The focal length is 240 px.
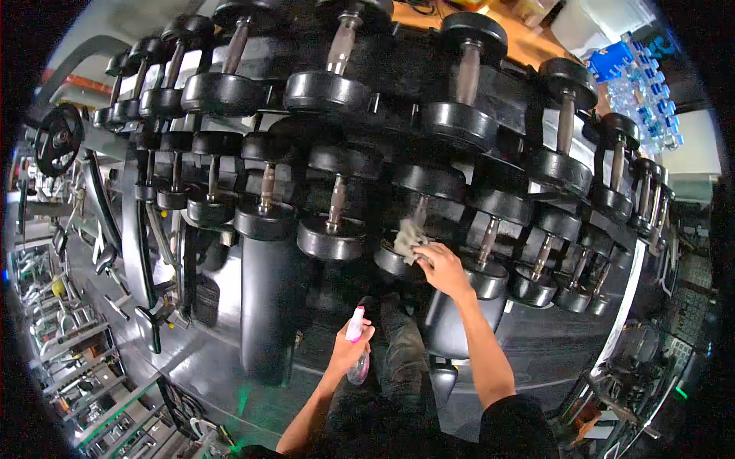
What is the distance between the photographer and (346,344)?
440 millimetres

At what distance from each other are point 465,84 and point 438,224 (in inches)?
14.98

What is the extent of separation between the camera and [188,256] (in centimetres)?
124.8

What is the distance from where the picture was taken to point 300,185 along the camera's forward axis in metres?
0.654

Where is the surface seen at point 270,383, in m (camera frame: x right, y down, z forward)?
(-0.470, 0.718, 0.903)

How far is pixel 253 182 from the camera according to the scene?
678 mm

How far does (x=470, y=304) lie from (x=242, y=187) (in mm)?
721

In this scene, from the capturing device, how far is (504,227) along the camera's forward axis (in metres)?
0.638

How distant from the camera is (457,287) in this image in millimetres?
437

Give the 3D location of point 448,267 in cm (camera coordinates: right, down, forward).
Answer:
(16.7, 6.5, 45.8)

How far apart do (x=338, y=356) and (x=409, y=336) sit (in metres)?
0.410

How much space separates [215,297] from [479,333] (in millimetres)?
1585

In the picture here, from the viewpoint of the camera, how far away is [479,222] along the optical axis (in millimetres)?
628

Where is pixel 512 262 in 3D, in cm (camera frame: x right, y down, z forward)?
(47.9, 9.0, 66.3)

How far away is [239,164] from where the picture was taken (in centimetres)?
65.1

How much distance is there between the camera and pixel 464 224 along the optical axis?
2.064 ft
